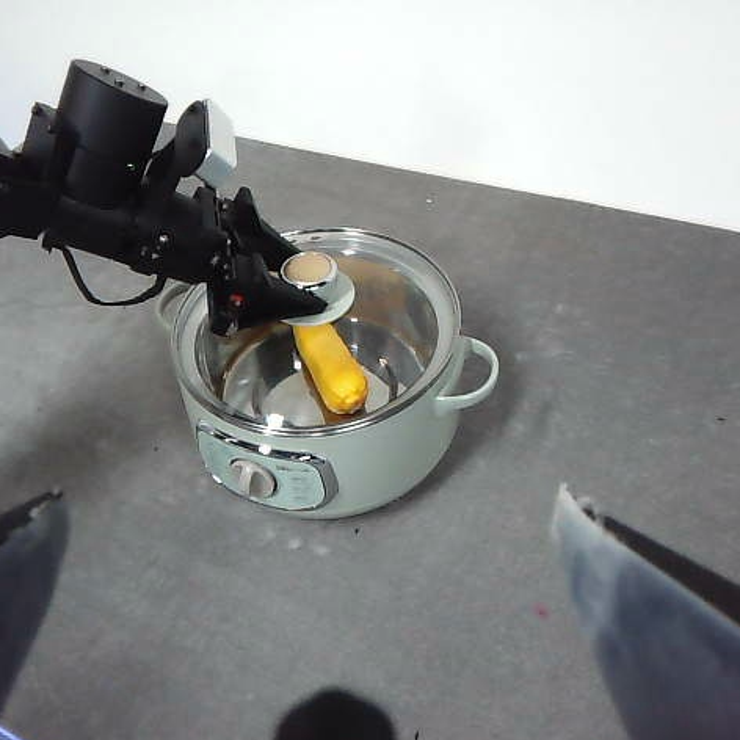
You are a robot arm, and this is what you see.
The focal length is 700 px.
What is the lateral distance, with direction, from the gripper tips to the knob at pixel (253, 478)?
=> Best guess: 2.2 inches left.
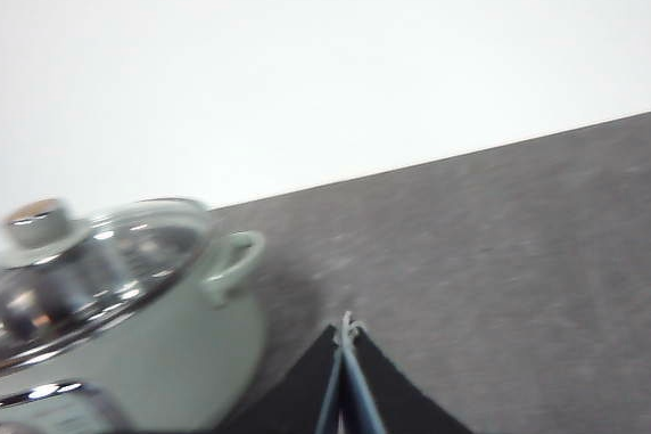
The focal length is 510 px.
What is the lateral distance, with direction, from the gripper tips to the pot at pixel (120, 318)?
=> Best guess: 5.6 inches left.
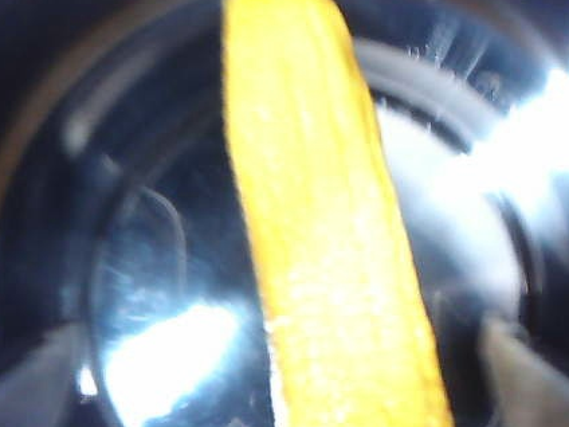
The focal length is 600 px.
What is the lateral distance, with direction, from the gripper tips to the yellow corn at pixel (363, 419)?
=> Best guess: 0.6 inches right.
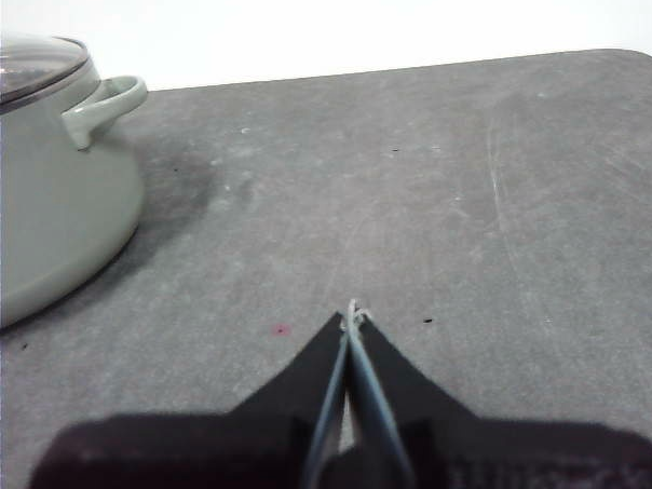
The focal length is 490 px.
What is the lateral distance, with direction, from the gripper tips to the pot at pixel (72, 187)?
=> Best guess: 6.8 inches left.
